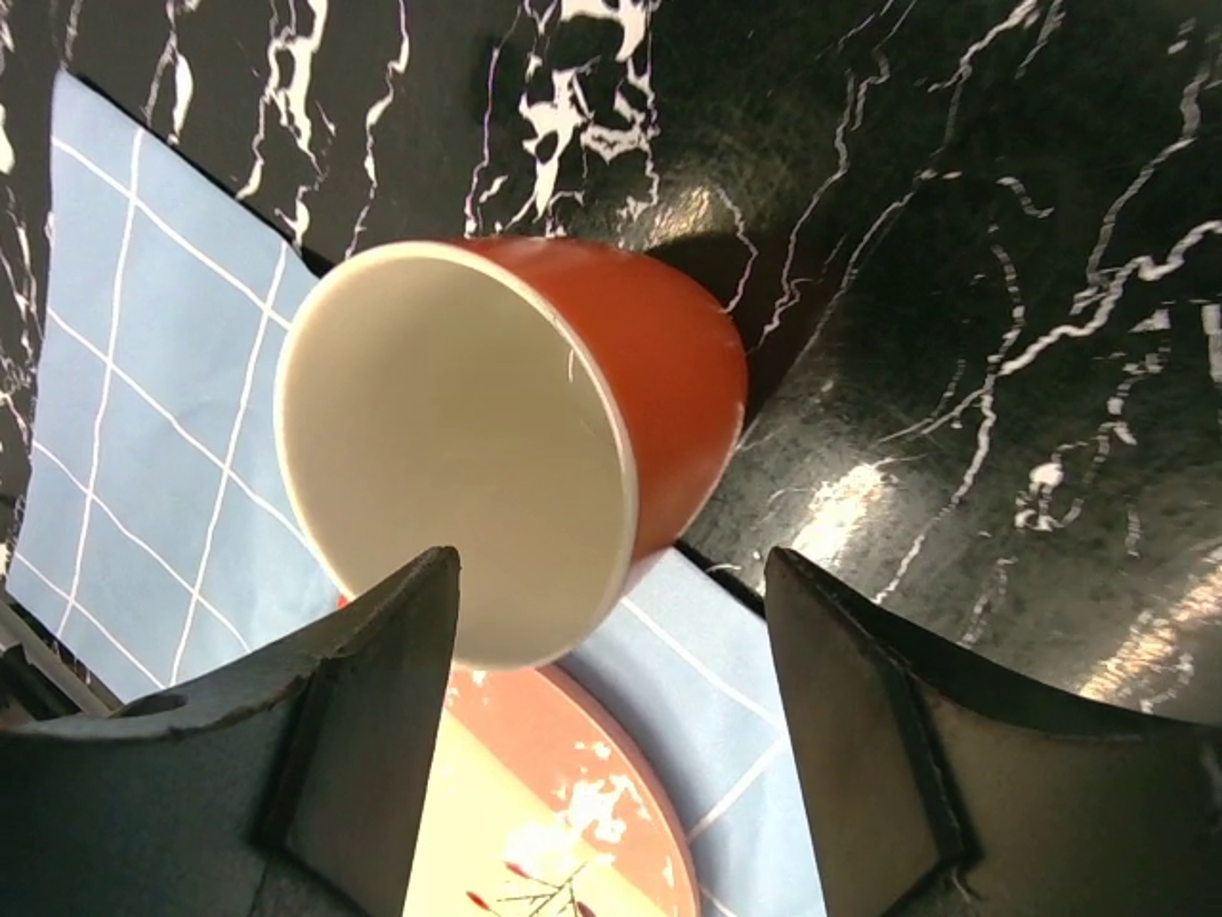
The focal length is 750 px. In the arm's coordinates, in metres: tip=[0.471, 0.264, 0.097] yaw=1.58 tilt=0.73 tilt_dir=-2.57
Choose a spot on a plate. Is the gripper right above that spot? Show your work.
Plate: at (573, 803)
Where the gripper would land: (733, 462)
Error right in the picture ~ -0.056 m
Error up in the picture ~ -0.139 m
Picture right, in the arm's axes = (cos(yaw), sin(yaw)) = (cos(1.58), sin(1.58)) = (-0.009, 1.000)
Picture up, in the arm's axes = (-sin(yaw), cos(yaw)) = (-1.000, -0.009)
Move = error right * picture right + error up * picture up = -0.056 * (-0.009, 1.000) + (-0.139) * (-1.000, -0.009) = (0.140, -0.055) m
New position = tip + move = (0.471, 0.264) + (0.140, -0.055) = (0.611, 0.209) m
Length of the move = sqrt(0.140**2 + (-0.055)**2) = 0.150 m
Lined up (within 0.02 m)? 0.150 >= 0.02, so no
